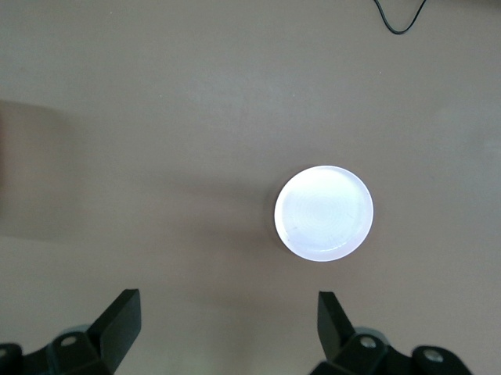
At which pixel can you see the white plate, and how far away, in cm? x=323, y=212, 58.1 centimetres
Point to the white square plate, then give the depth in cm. Not visible
